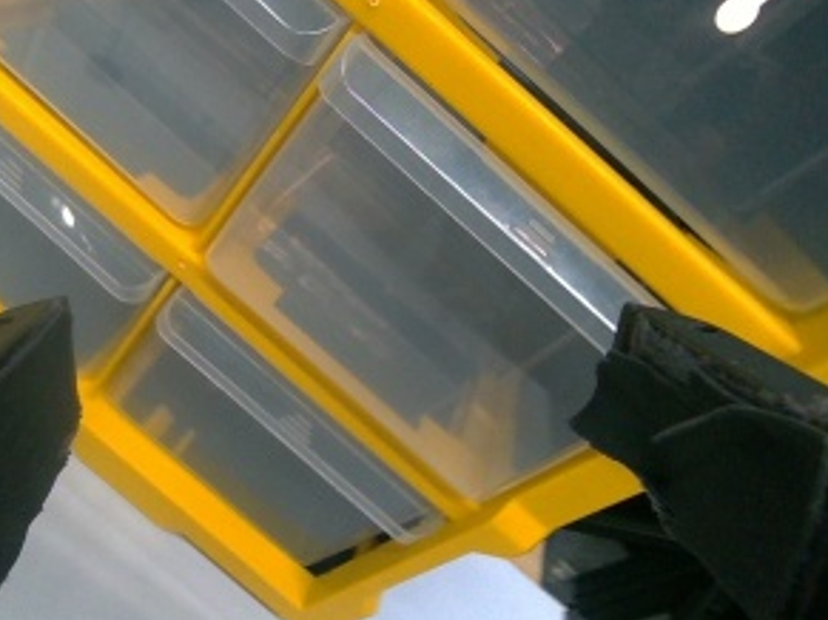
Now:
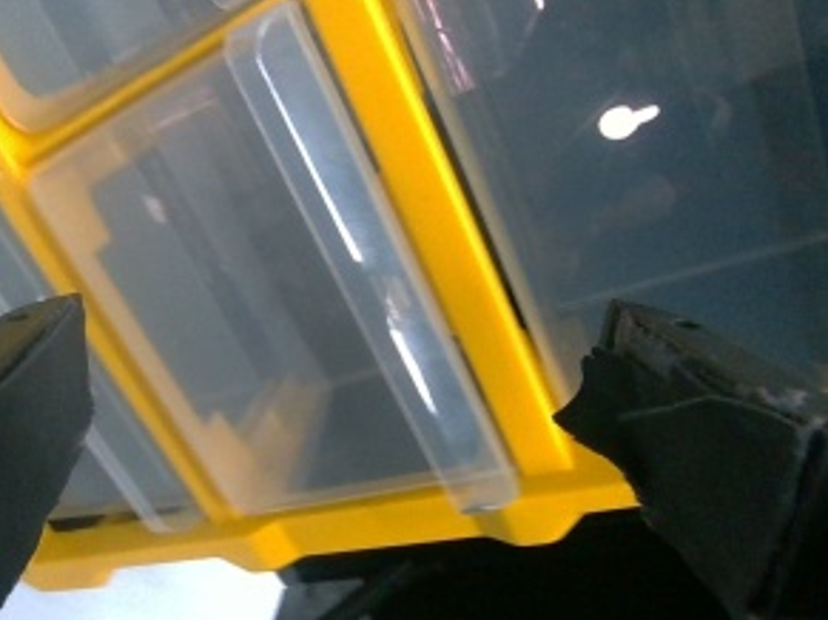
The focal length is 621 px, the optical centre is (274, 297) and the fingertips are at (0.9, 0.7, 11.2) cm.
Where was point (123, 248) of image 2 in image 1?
[297, 295]
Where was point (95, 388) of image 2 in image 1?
[309, 421]
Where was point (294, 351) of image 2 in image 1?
[479, 350]
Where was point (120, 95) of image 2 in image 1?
[252, 172]
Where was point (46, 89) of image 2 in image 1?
[196, 190]
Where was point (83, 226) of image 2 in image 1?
[258, 285]
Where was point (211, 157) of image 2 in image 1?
[345, 205]
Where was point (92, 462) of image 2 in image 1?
[336, 498]
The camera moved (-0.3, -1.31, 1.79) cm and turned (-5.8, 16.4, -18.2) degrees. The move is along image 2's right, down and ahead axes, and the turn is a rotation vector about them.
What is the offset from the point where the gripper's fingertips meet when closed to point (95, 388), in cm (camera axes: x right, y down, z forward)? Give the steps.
Match in image 1: (309, 421)
Lens distortion: small
Without the rotation = (309, 421) rotated by (5.8, -16.4, 18.2) degrees = (101, 337)
Parallax in y = 337 - 388 = -51 px
Pixels from centre = 337 - 297 = 40 px
Depth = (focal length · move down - pixels from centre · move ahead) / parallax = (621 · (-1.31) - 40 · 1.79) / (-51) = (-813.51 - 71.6) / (-51) = -885.11 / (-51) = 17.4 cm
Right of the camera = (x - centre x) · depth / focal length = (95 - 274) · 17.4 / 621 = -5.0 cm
Down from the camera = (y - centre y) · depth / focal length = (388 - 297) · 17.4 / 621 = 2.5 cm
From the fingertips = (right, down, depth) - fingertips = (-5.0, 2.5, 17.4) - (0.9, 0.7, 11.2) = (-5.9, 1.8, 6.2) cm
Is that point where the fingertips would close? no
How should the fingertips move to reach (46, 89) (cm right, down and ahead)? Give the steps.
Match in image 1: (196, 190)
Lens distortion: small
Without the rotation = (196, 190) rotated by (5.8, -16.4, 18.2) degrees = (55, 63)
Parallax in y = 63 - 89 = -26 px
Pixels from centre = 63 - 297 = -234 px
Depth = (focal length · move down - pixels from centre · move ahead) / parallax = (621 · (-1.31) - (-234) · 1.79) / (-26) = (-813.51 - (-418.86)) / (-26) = -394.65 / (-26) = 15.2 cm
Right of the camera = (x - centre x) · depth / focal length = (46 - 274) · 15.2 / 621 = -5.6 cm
Down from the camera = (y - centre y) · depth / focal length = (89 - 297) · 15.2 / 621 = -5.1 cm
From the fingertips = (right, down, depth) - fingertips = (-5.6, -5.1, 15.2) - (0.9, 0.7, 11.2) = (-6.5, -5.8, 4.0) cm
Is that point where the fingertips would close? no
